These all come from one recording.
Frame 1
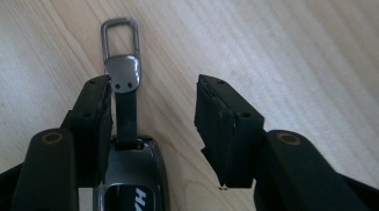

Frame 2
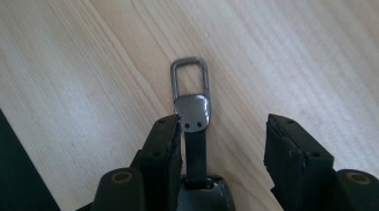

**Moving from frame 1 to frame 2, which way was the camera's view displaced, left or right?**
Left

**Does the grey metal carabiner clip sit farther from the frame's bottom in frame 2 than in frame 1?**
No

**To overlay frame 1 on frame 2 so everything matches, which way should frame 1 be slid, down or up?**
Down

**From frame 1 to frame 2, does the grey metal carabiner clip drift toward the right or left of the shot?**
Right

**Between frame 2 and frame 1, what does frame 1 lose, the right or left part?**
Left

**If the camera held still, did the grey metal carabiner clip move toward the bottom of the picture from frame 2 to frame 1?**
No

